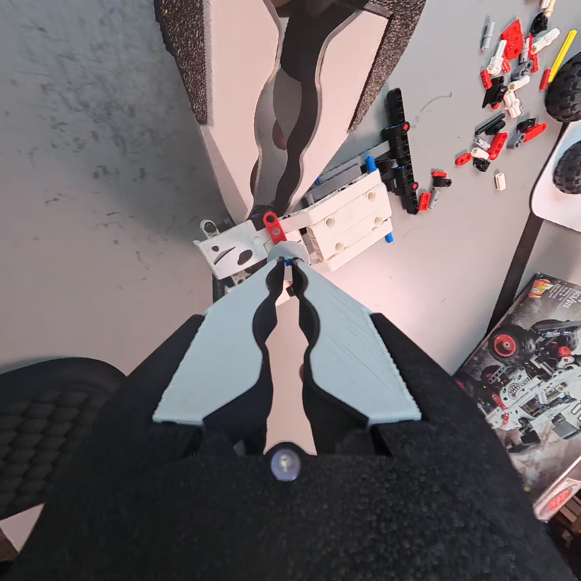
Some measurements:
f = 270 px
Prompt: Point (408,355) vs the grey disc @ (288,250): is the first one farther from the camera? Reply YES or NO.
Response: NO

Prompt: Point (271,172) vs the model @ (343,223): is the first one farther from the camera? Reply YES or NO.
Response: YES

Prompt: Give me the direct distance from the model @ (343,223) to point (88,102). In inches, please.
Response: I get 6.6 in.

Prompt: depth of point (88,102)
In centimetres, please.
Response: It's 16.1 cm away.

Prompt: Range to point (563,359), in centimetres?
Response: Roughly 31.4 cm.

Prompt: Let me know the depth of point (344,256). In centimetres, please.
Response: Roughly 16.5 cm from the viewpoint.

